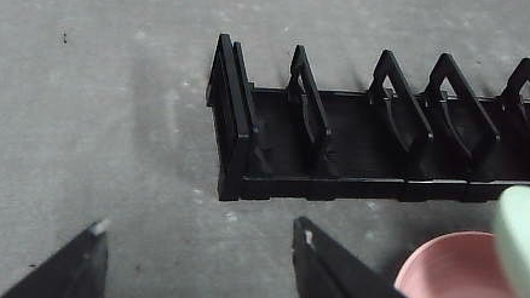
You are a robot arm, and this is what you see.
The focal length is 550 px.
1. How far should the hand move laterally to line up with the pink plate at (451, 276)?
186 millimeters to the right
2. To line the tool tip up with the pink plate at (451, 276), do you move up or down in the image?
Down
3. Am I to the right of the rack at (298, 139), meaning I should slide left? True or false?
False
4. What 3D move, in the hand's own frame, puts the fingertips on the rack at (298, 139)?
85 millimeters to the right, 129 millimeters down, 341 millimeters forward
